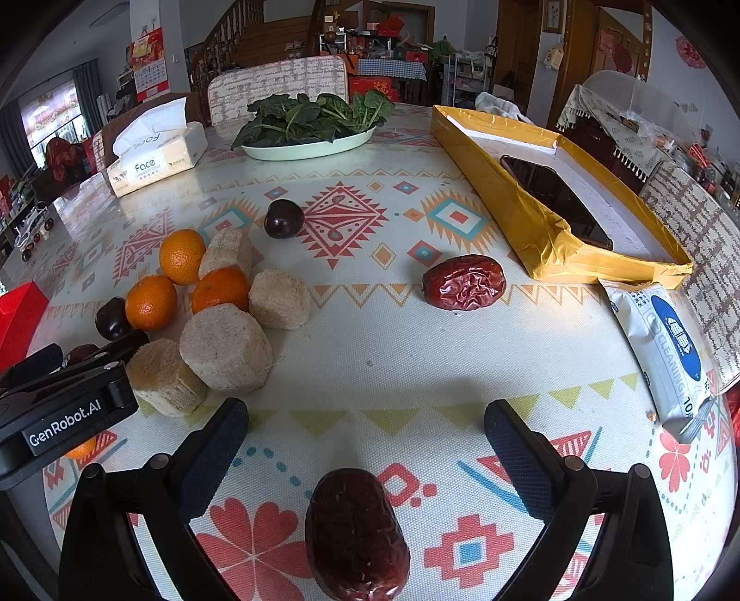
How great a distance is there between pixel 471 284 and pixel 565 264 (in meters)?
0.07

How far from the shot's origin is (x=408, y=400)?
118 mm

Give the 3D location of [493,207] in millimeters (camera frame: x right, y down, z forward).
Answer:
(101, -88, 195)

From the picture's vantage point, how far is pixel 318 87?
596 millimetres

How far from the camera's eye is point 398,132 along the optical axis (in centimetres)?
32.9

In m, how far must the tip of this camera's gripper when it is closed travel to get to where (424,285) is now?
0.06

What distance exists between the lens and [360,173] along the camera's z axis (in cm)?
24.3

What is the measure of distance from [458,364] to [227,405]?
0.334 ft

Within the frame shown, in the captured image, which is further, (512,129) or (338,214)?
(512,129)

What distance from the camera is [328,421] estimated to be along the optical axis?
0.370ft

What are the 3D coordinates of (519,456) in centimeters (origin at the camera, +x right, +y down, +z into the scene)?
(5.0, 4.5, 7.5)

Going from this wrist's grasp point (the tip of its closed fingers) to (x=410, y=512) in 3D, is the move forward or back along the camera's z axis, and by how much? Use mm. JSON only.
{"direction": "back", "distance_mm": 39}

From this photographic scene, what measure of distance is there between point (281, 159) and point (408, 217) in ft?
0.56

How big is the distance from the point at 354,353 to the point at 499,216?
15.3cm

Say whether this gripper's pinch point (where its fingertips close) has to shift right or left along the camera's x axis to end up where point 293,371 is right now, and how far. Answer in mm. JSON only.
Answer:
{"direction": "left", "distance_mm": 34}

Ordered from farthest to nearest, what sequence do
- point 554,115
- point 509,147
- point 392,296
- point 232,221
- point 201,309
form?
point 554,115, point 509,147, point 232,221, point 392,296, point 201,309

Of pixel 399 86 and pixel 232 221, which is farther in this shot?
pixel 399 86

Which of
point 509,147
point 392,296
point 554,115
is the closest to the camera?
point 392,296

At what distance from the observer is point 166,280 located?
0.434ft

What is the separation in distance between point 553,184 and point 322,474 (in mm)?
323

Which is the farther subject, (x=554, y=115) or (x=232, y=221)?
(x=554, y=115)

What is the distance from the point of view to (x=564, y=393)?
0.12 m

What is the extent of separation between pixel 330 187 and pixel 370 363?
0.554ft

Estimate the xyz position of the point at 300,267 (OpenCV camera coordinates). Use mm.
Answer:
(-39, -31, 166)

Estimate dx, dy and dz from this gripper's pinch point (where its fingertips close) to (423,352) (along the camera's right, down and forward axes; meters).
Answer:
(0.026, -0.021, 0.003)

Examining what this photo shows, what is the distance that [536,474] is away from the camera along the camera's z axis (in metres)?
0.06

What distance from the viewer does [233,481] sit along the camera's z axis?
0.312ft
